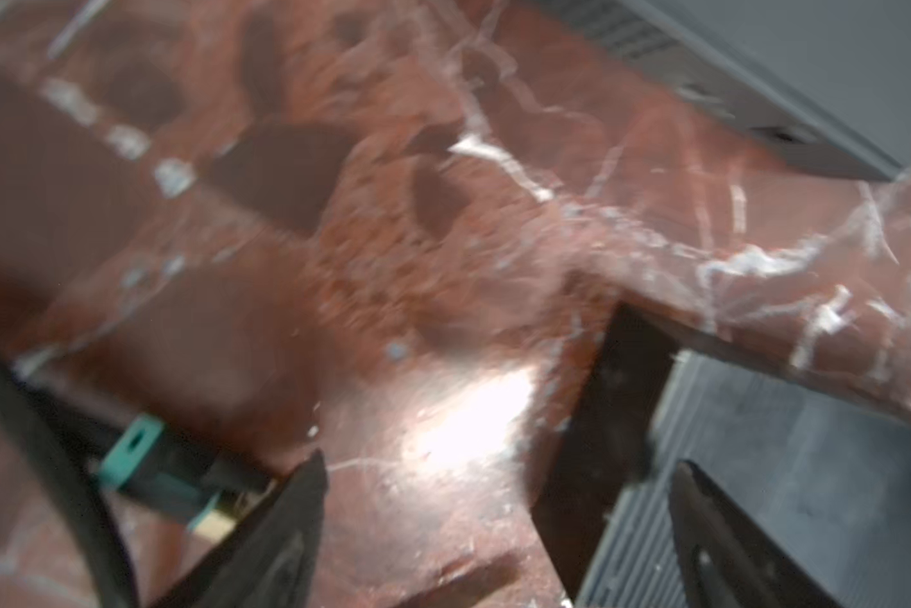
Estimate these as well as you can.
Input: If someone pokes the left side of the switch near (817, 457) from the camera's perspective, does it slide closer or farther with respect to the green tag near (137, 451)?
Output: Farther.
Input: Tracing a straight line with your finger from the green tag near (137, 451) toward the switch near (817, 457), do you move right or left?
Output: Right.
